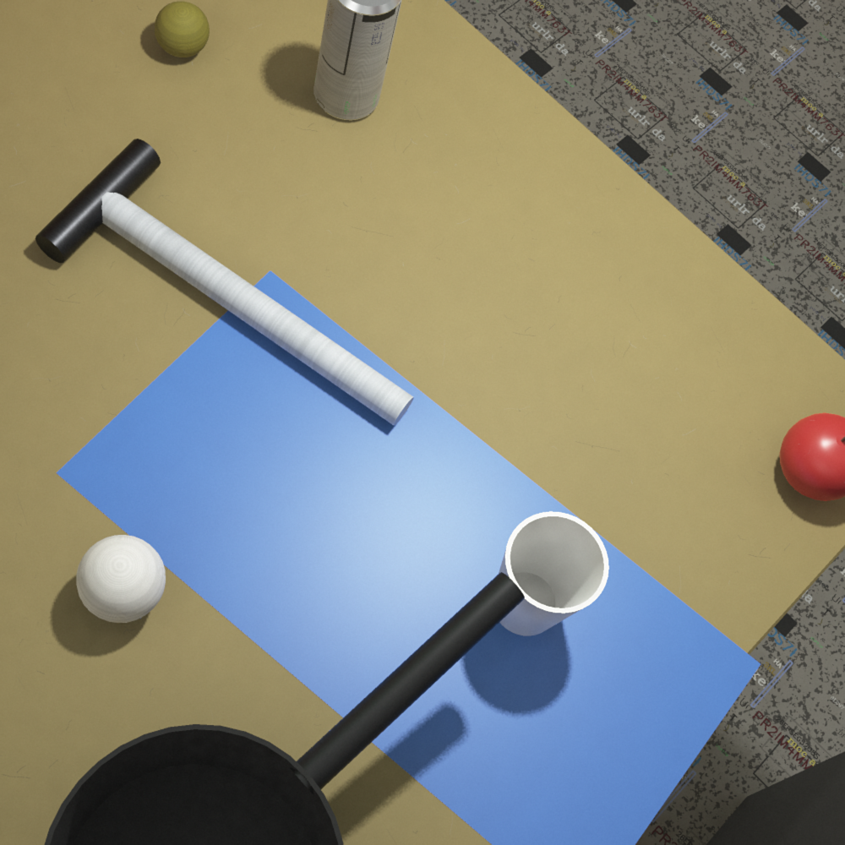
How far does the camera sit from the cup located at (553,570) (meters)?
Its depth is about 0.979 metres.

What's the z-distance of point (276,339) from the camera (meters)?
Around 1.023 metres.

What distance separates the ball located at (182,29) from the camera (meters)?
Somewhere near 1.095 metres.

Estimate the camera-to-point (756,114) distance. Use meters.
2.257 metres or so.

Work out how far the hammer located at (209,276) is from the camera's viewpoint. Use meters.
Maybe 1.026 metres.

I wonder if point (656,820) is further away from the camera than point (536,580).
yes

